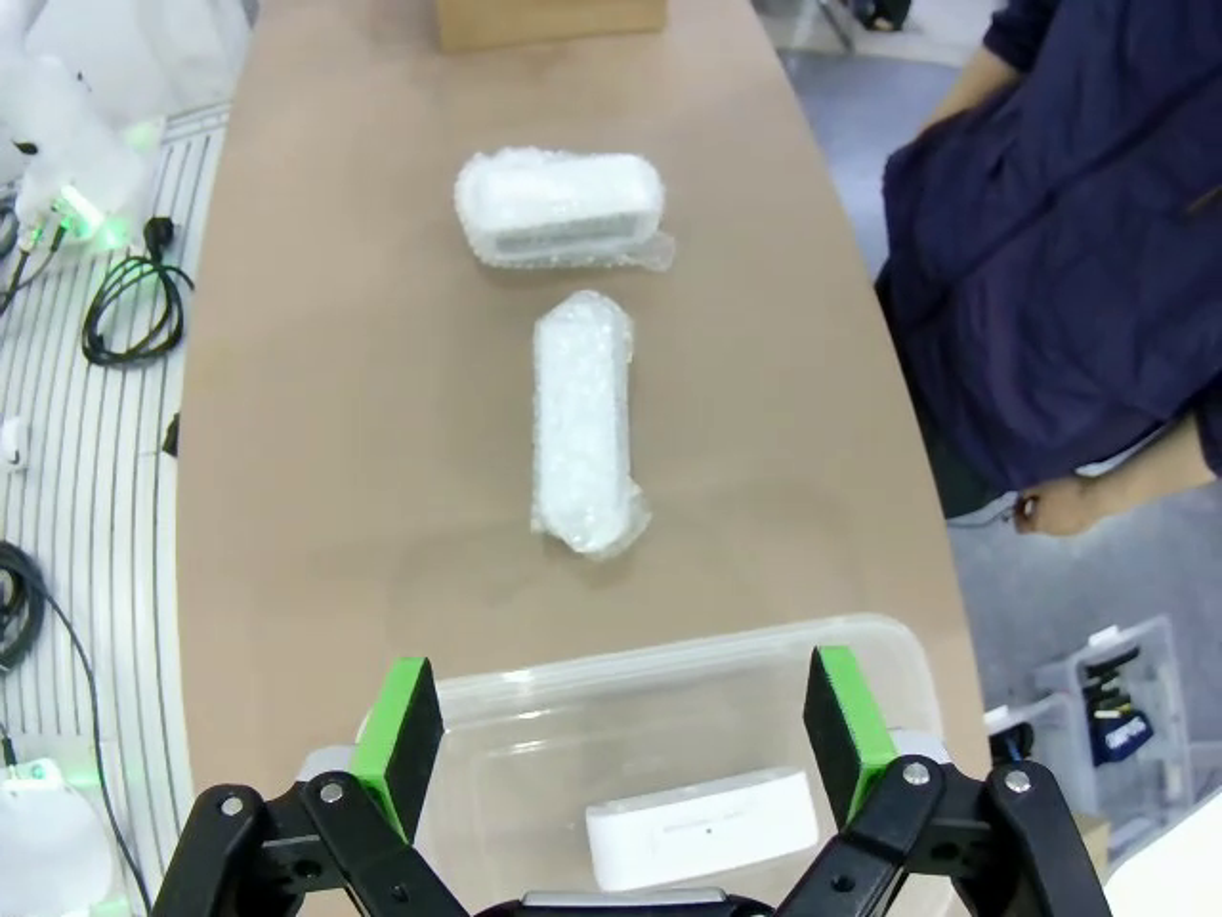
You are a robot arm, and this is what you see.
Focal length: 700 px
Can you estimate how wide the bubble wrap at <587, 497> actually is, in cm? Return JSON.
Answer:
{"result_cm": 6}
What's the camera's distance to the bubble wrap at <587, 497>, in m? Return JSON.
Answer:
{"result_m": 0.41}
